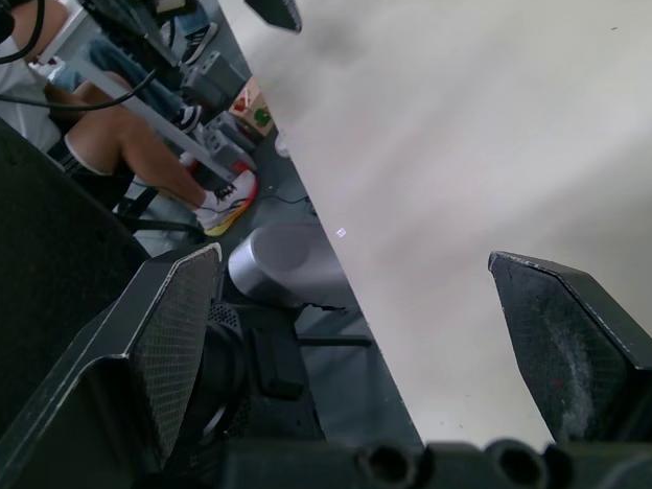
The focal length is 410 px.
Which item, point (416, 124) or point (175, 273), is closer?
point (175, 273)

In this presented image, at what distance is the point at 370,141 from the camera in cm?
21.8

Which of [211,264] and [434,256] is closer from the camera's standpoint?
[211,264]

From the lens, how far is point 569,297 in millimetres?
72

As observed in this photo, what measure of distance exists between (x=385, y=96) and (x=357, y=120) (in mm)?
20

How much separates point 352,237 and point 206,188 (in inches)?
45.82

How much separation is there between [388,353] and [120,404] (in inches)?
4.58

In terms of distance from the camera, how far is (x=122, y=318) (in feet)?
0.212

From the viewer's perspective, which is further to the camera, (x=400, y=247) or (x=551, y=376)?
(x=400, y=247)

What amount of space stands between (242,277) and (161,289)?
33.3 centimetres

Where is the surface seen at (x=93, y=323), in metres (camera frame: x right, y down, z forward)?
(-0.037, 0.013, 0.065)

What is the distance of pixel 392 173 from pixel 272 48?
0.647 feet

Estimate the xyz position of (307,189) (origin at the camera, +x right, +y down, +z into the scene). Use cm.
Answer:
(-1.1, -3.1, 23.5)

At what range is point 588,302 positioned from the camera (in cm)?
6.9

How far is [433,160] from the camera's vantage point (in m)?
0.187

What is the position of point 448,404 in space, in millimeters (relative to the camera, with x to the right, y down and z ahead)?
(42, 55, 139)

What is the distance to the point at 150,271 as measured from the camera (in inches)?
2.94

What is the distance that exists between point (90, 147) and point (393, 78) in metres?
1.007

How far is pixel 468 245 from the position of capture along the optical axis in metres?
0.158

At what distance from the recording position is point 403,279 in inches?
6.72

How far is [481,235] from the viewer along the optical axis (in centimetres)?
15.6

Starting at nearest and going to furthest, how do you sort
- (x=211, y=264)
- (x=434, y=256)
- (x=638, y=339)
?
(x=638, y=339)
(x=211, y=264)
(x=434, y=256)

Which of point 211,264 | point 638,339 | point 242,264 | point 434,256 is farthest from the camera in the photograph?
point 242,264
